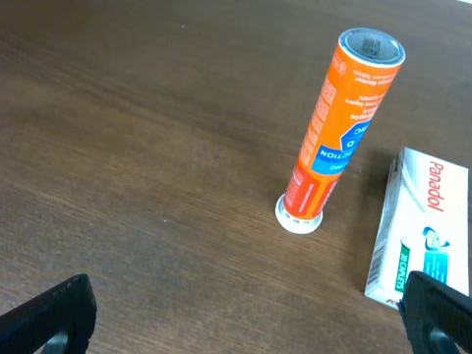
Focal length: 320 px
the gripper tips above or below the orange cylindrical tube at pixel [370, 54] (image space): below
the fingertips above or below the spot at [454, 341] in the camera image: above
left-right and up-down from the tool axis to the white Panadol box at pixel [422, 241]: right 0.111 metres, down 0.055 metres
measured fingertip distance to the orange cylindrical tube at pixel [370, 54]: 0.103 metres
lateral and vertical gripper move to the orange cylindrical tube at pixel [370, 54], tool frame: right 0.049 metres, up 0.060 metres
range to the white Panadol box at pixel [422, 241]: 0.204 metres
